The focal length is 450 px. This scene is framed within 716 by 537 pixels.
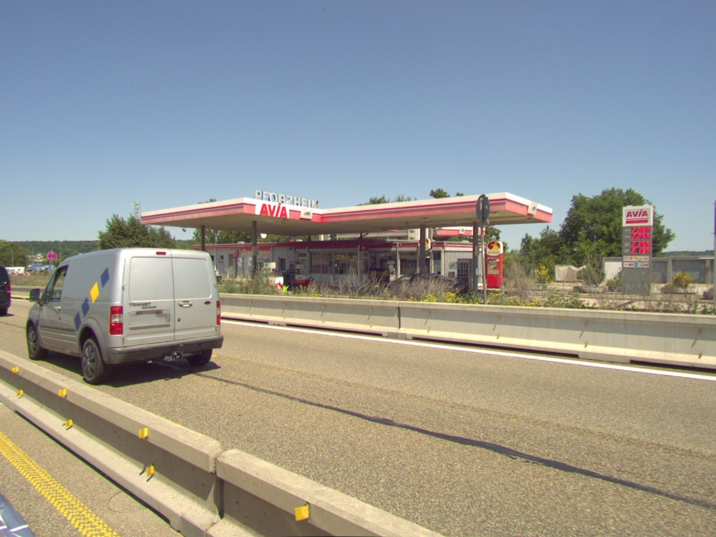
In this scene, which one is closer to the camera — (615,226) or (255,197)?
(255,197)

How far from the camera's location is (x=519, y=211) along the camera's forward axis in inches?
892

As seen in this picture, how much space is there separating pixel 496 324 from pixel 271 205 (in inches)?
752

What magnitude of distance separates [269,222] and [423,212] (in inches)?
400

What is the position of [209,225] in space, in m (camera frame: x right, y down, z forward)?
(-10.64, -2.97, 31.47)

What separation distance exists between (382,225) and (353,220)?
11.2ft

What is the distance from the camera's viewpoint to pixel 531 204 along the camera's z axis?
23.5 m

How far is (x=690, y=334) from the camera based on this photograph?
6.84 metres

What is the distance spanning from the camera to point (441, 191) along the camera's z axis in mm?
59999

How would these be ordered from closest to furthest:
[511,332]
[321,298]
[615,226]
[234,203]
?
[511,332] < [321,298] < [234,203] < [615,226]

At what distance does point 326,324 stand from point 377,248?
26.2 metres

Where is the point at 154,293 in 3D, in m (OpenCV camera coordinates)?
(-2.35, 0.28, 5.03)

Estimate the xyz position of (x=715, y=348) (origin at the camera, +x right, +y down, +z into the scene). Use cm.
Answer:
(513, 112, 669)

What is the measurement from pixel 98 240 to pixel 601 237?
62.3 metres

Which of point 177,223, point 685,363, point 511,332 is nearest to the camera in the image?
point 685,363

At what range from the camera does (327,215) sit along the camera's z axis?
28.4 m

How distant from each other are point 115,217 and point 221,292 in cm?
6115

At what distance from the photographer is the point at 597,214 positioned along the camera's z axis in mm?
54025

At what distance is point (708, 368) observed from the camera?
22.4 ft

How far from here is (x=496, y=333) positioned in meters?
8.62

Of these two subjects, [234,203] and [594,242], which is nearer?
[234,203]

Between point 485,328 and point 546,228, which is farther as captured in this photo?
point 546,228

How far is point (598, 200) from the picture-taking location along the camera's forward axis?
55.7 meters
